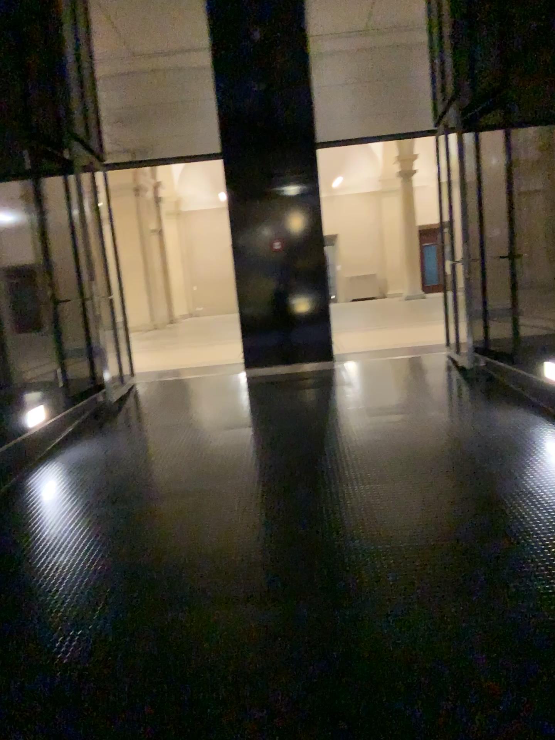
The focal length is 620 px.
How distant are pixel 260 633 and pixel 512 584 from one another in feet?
3.44

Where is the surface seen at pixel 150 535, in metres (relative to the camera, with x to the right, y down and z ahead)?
(-0.66, 0.91, 3.24)

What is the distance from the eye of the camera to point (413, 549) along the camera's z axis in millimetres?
2863

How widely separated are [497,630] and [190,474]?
2.29 meters

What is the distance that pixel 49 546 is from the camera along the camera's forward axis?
3.18 metres

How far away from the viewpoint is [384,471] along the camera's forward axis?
376 cm

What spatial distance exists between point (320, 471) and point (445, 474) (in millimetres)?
762

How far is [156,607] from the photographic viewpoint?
8.54 ft

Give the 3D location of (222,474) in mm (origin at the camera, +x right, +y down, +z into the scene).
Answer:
(-349, 729, 3998)

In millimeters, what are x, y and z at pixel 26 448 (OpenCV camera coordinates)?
(-1811, 624, 4453)

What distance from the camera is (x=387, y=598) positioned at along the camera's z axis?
250 centimetres

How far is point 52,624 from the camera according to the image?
98.9 inches

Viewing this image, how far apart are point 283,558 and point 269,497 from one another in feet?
2.38

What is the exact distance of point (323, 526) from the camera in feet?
10.4

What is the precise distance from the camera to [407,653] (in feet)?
6.98

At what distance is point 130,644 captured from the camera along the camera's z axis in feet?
7.73

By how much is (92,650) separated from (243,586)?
66cm
